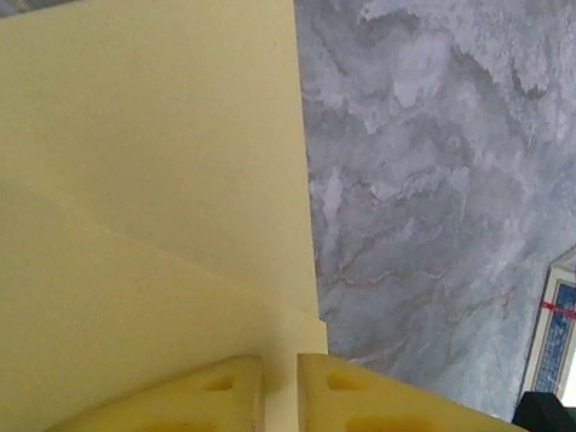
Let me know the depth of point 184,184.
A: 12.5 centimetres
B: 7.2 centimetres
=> B
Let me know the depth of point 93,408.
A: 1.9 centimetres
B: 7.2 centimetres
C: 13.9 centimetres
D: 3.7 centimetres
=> B
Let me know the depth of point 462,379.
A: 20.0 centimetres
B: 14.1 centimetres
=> A
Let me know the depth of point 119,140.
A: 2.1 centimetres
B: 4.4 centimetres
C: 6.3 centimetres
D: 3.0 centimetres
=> C
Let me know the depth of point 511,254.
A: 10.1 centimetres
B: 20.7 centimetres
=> B
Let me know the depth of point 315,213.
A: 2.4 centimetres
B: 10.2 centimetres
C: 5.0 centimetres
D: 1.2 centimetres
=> B
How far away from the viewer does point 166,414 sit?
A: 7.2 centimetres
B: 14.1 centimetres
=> A
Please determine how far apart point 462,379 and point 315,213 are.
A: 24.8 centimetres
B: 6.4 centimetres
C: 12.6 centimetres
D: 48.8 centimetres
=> C
